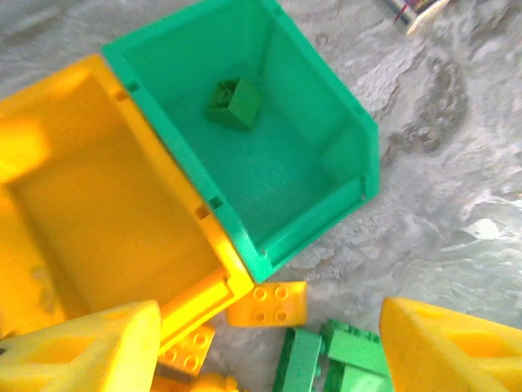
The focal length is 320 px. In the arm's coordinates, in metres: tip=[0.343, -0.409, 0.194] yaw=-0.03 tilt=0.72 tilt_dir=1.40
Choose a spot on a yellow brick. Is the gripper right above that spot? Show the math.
Yellow brick: at (268, 303)
Spot straight below the gripper: (244, 297)
Offset right in the image ≈ 0.019 m
Offset up in the image ≈ -0.004 m
Image right, in the arm's axes = (cos(yaw), sin(yaw)) = (cos(-0.03), sin(-0.03)) = (1.000, -0.030)
Image up, in the arm's axes = (-sin(yaw), cos(yaw)) = (0.030, 1.000)
Move = offset right · image right + offset up · image up = 0.019 · (1.000, -0.030) + (-0.004) · (0.030, 1.000) = (0.019, -0.005) m
Goal = tip + move = (0.343, -0.409) + (0.019, -0.005) = (0.362, -0.414) m
Distance to move = √(0.019² + (-0.005)²) = 0.01965 m
Lined up (within 0.02 m)? 0.01965 < 0.02, so yes
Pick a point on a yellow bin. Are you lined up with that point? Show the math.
Yellow bin: at (97, 220)
Spot straight below the gripper: (244, 297)
Offset right in the image ≈ -0.115 m
Offset up in the image ≈ 0.058 m
Image right, in the arm's axes = (cos(yaw), sin(yaw)) = (cos(-0.03), sin(-0.03)) = (1.000, -0.030)
Image up, in the arm's axes = (-sin(yaw), cos(yaw)) = (0.030, 1.000)
Move = offset right · image right + offset up · image up = -0.115 · (1.000, -0.030) + 0.058 · (0.030, 1.000) = (-0.113, 0.061) m
Goal = tip + move = (0.343, -0.409) + (-0.113, 0.061) = (0.230, -0.348) m
Distance to move = √((-0.113)² + 0.061²) = 0.128 m
Lined up (within 0.02 m)? 0.128 ≥ 0.02, so no
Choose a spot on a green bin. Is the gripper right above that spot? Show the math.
Green bin: at (364, 154)
Spot straight below the gripper: (244, 297)
Offset right in the image ≈ 0.081 m
Offset up in the image ≈ 0.097 m
Image right, in the arm's axes = (cos(yaw), sin(yaw)) = (cos(-0.03), sin(-0.03)) = (1.000, -0.030)
Image up, in the arm's axes = (-sin(yaw), cos(yaw)) = (0.030, 1.000)
Move = offset right · image right + offset up · image up = 0.081 · (1.000, -0.030) + 0.097 · (0.030, 1.000) = (0.084, 0.095) m
Goal = tip + move = (0.343, -0.409) + (0.084, 0.095) = (0.427, -0.314) m
Distance to move = √(0.084² + 0.095²) = 0.127 m
Lined up (within 0.02 m)? 0.127 ≥ 0.02, so no
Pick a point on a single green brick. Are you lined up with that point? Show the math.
Single green brick: at (233, 102)
Spot straight below the gripper: (244, 297)
Offset right in the image ≈ -0.011 m
Offset up in the image ≈ 0.149 m
Image right, in the arm's axes = (cos(yaw), sin(yaw)) = (cos(-0.03), sin(-0.03)) = (1.000, -0.030)
Image up, in the arm's axes = (-sin(yaw), cos(yaw)) = (0.030, 1.000)
Move = offset right · image right + offset up · image up = -0.011 · (1.000, -0.030) + 0.149 · (0.030, 1.000) = (-0.007, 0.149) m
Goal = tip + move = (0.343, -0.409) + (-0.007, 0.149) = (0.336, -0.260) m
Distance to move = √((-0.007)² + 0.149²) = 0.149 m
Lined up (within 0.02 m)? 0.149 ≥ 0.02, so no
